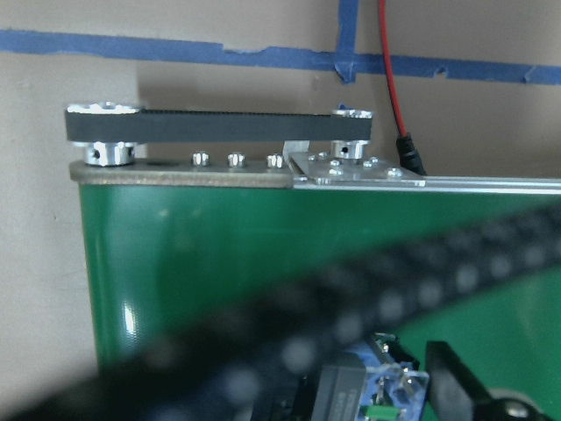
Range to the spot at (477,388)? Answer in a sentence. -> The spot at (477,388) lies at roughly 4.5 inches from the camera.
Out of the spot at (158,397) and the spot at (217,217), which one is the farther away? Answer in a sentence. -> Of the spot at (158,397) and the spot at (217,217), the more distant from the viewpoint is the spot at (217,217).
Is it the case that the spot at (166,240) is closer to the camera than the spot at (78,322)? (Y/N) -> Y.
So how far is the spot at (78,322) from the spot at (57,149)? Answer in a sentence. -> The Euclidean distance from the spot at (78,322) to the spot at (57,149) measures 4.0 inches.
Find the distance between the spot at (57,149) and the camera. Answer in a sentence. -> The camera is separated from the spot at (57,149) by 8.1 inches.
Please tell me the depth of the spot at (499,18) as seen from the camera. Answer in a sentence. -> Looking through the camera, the spot at (499,18) is about 8.4 inches away.
